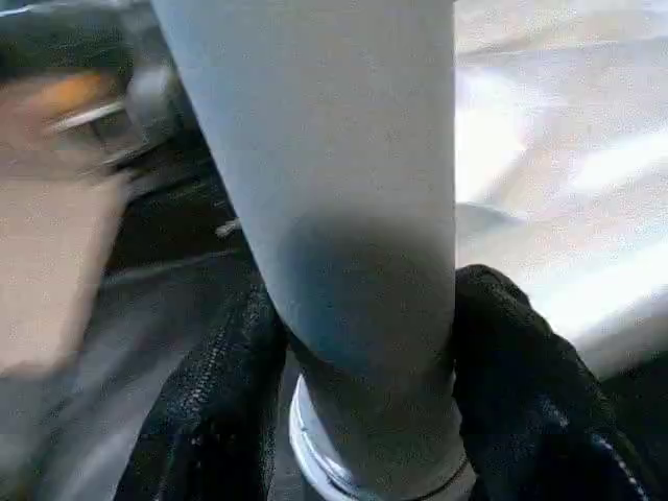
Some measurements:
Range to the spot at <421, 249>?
70 millimetres
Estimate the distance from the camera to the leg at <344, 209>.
63 millimetres
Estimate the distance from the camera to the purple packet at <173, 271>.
Not in this picture
